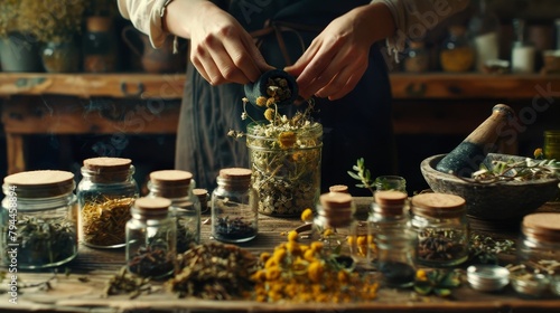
Input: Work out how far the pile of dried herbs at x=214, y=273 is from the camera's viewpoint. Use m. Tell me briefly.
Output: The camera is 1.23 m from the pile of dried herbs at x=214, y=273.
Input: How far from the camera would you say the small glass jar at x=105, y=200 is, in m? Tell me briefly.
Output: I'd estimate 1.39 m.
Input: Tell me the distance from the viewpoint to the cork lid at x=438, y=205. Use m. Tell me briefly.
Output: The cork lid at x=438, y=205 sits about 1.31 m away.
